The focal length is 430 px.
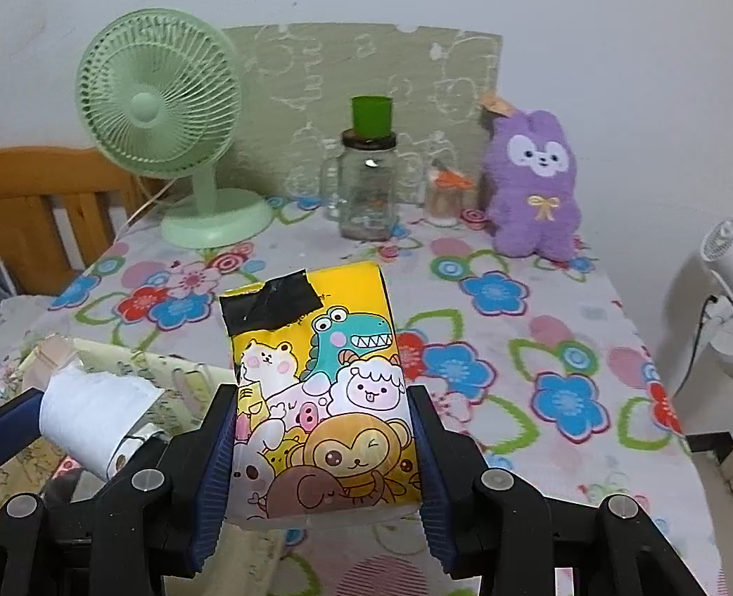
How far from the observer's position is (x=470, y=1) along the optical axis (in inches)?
19.73

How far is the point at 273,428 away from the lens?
103 millimetres

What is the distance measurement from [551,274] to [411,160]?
279 millimetres

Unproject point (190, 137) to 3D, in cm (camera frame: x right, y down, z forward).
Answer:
(-19.7, -18.2, 43.7)

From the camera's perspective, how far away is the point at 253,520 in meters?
0.09

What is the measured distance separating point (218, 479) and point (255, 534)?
0.12 metres

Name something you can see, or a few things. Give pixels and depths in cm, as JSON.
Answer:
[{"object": "pale pack", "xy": [96, 421], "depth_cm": 11.2}, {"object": "green desk fan", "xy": [167, 129], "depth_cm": 42.2}, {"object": "small toothpick jar", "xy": [444, 196], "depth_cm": 59.6}, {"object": "purple plush bunny", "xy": [532, 185], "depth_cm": 53.4}, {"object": "yellow tissue pack", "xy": [317, 389], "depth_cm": 10.7}, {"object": "flowered tablecloth", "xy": [536, 368], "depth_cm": 39.4}]

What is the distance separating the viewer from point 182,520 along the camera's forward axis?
68 mm

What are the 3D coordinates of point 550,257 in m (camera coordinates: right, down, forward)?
(0.254, -0.053, 0.556)

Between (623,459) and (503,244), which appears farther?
(503,244)

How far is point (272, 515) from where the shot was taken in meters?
0.09

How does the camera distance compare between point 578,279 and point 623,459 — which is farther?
point 578,279

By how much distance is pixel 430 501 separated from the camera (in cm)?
8.5

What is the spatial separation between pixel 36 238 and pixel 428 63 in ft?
2.87

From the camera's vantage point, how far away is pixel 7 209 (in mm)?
708

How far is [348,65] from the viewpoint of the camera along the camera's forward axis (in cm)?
57.6

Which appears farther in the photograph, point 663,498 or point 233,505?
point 663,498

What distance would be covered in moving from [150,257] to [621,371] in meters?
0.59
